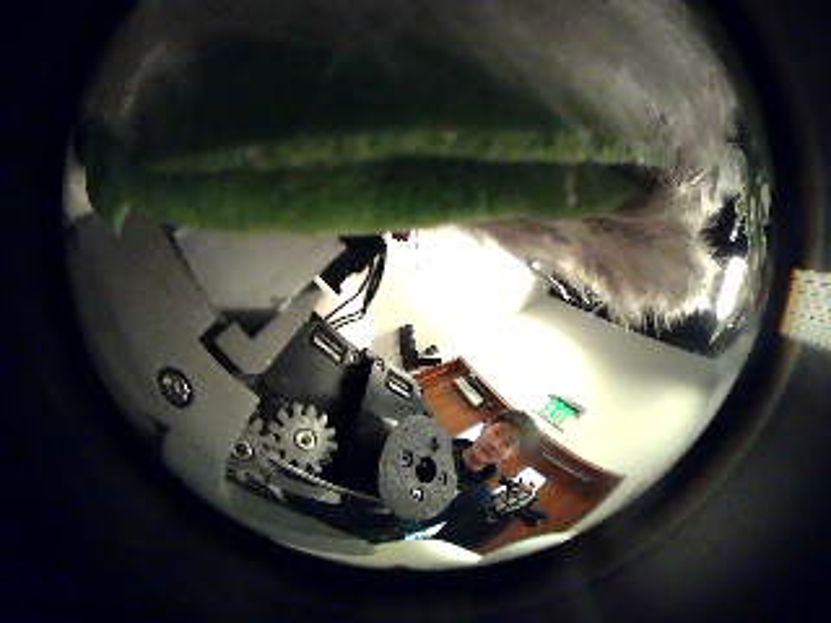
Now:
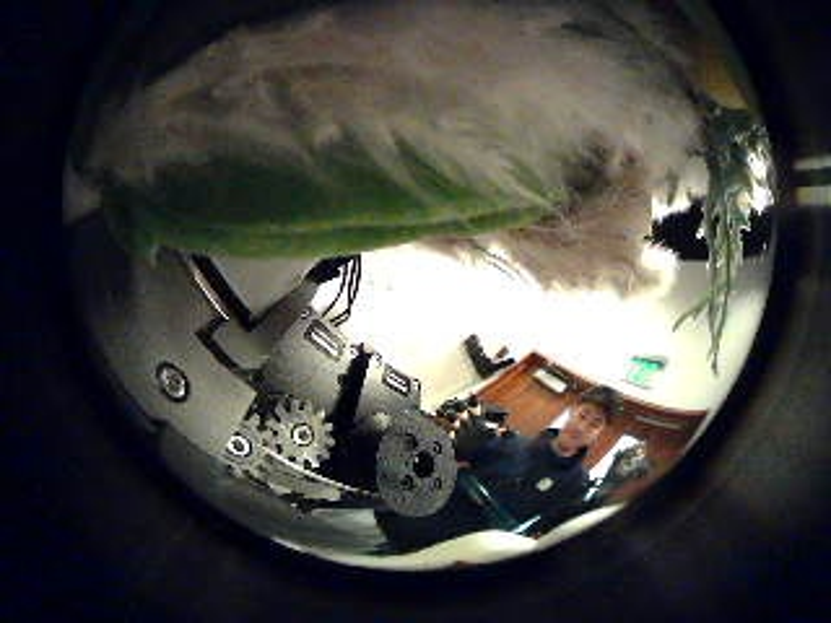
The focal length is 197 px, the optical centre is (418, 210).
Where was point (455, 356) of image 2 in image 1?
[386, 340]
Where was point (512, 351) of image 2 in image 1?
[442, 352]
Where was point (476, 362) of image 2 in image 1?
[404, 351]
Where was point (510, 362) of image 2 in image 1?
[436, 361]
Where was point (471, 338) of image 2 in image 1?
[405, 327]
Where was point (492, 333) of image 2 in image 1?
[426, 329]
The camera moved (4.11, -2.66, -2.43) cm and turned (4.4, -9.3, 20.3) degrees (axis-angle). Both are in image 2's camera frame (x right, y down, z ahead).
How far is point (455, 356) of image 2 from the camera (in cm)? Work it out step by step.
Match in image 1: (386, 340)
Lens distortion: too large to triangulate
Estimated depth ≈ 110.4 cm
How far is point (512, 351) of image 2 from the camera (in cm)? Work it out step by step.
Match in image 1: (442, 352)
Lens distortion: too large to triangulate
Estimated depth ≈ 116.6 cm
